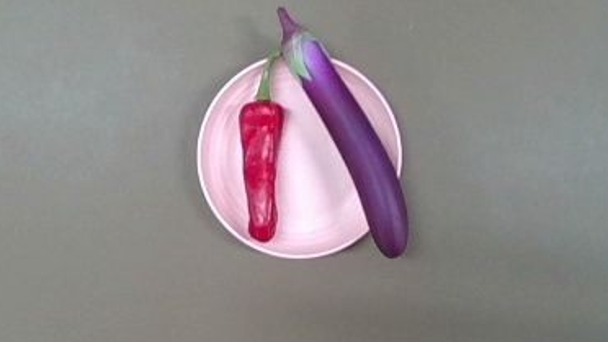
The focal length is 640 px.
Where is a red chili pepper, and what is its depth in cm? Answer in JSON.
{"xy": [260, 118], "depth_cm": 60.4}
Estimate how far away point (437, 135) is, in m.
0.644
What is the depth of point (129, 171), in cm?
63.8
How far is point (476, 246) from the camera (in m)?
0.647
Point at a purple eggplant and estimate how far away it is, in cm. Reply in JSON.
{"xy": [373, 175], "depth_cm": 58.1}
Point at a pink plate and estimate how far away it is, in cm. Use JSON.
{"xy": [319, 208], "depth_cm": 63.6}
